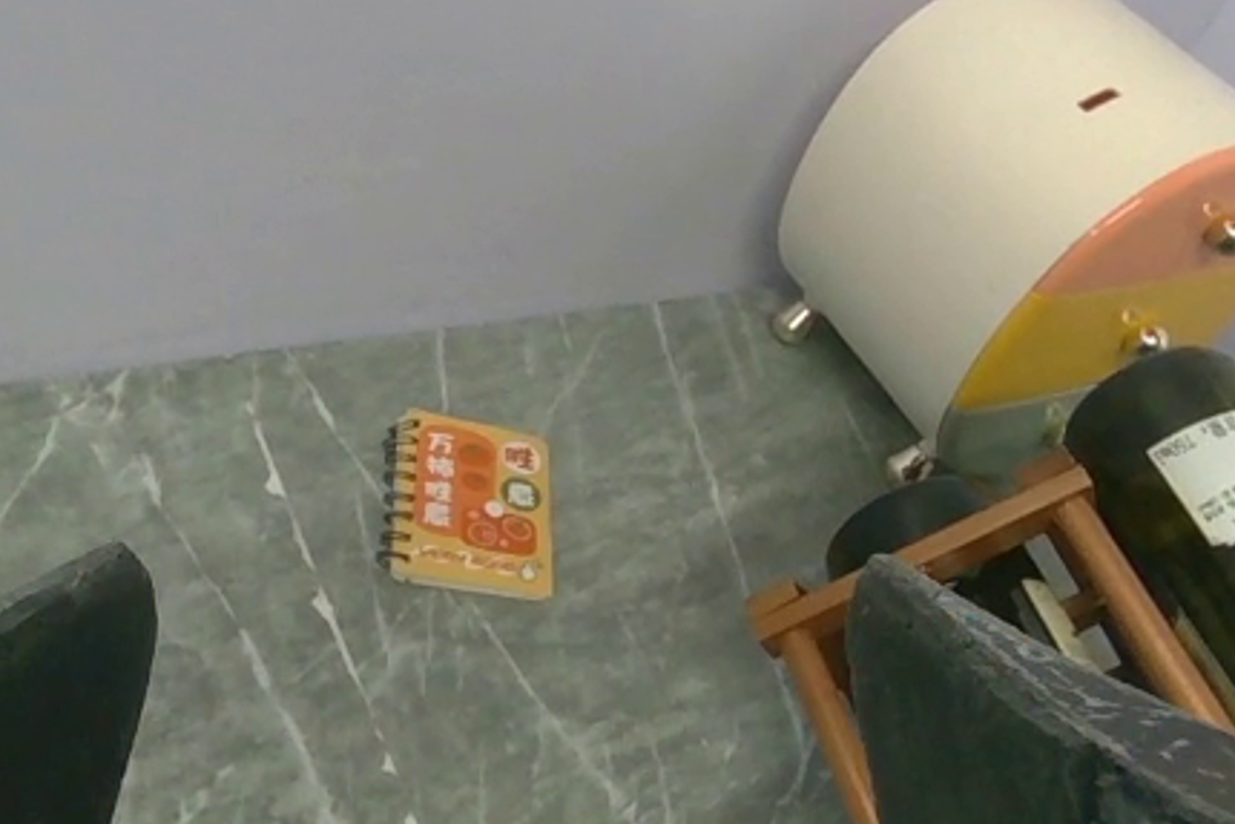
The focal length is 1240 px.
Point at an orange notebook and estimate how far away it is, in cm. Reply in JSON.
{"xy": [469, 472], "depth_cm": 63.8}
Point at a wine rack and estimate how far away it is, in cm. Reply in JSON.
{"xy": [797, 615], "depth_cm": 43.1}
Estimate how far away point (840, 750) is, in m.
0.409
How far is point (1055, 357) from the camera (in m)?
0.644
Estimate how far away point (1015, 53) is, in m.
0.623
